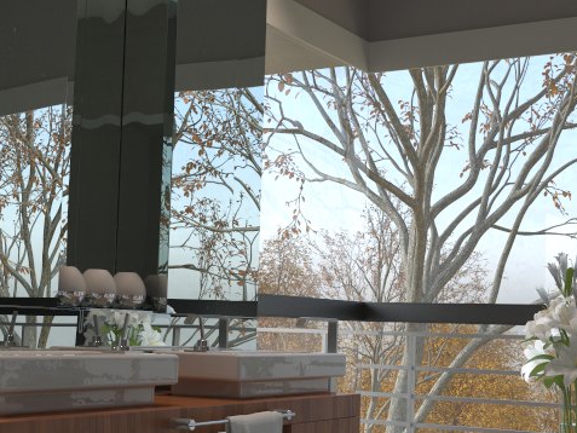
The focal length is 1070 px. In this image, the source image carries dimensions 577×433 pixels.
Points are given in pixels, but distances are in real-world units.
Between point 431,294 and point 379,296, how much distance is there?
26.1 meters

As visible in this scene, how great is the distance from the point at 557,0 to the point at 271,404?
93.9 inches

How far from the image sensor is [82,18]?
148 inches

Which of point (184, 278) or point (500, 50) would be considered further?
point (500, 50)

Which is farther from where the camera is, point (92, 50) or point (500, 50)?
point (500, 50)

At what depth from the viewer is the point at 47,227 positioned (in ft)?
10.6

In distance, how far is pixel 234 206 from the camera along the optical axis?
13.6 ft

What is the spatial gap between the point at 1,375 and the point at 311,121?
469cm

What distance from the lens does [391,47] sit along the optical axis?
5142 mm

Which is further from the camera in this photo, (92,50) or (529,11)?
(529,11)

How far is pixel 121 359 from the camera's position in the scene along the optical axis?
290 centimetres

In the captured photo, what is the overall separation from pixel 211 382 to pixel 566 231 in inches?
150

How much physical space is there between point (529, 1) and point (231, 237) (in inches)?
71.5

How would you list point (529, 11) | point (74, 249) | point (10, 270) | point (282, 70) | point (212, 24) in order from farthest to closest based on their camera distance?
point (282, 70)
point (529, 11)
point (212, 24)
point (74, 249)
point (10, 270)

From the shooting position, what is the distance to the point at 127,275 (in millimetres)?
3672

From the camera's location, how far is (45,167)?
3.23 metres

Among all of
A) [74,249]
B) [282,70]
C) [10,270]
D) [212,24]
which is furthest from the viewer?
[282,70]

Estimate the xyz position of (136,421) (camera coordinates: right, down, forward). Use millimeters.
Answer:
(-408, 549, 2853)

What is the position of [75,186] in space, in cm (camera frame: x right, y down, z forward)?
(-73, -10, 369)

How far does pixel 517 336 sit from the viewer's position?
8.57 m

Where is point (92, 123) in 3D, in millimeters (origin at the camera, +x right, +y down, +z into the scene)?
(-687, -324, 3774)

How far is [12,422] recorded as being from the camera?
2.47 m

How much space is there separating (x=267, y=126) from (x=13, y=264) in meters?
3.66
